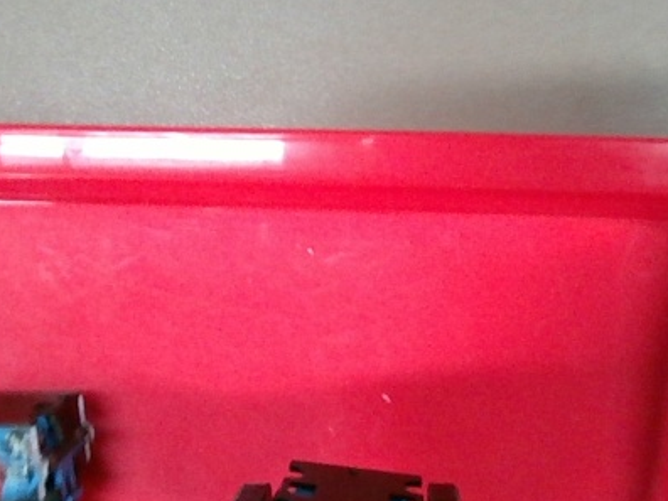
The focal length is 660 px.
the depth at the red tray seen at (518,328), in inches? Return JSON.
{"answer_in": 7.9}

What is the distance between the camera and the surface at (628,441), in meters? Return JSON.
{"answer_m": 0.203}

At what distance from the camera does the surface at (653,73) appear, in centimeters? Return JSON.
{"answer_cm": 18.5}

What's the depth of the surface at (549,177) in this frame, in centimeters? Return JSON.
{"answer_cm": 16.3}

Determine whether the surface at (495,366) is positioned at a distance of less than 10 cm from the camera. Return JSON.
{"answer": false}

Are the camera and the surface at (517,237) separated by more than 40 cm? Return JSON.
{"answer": false}

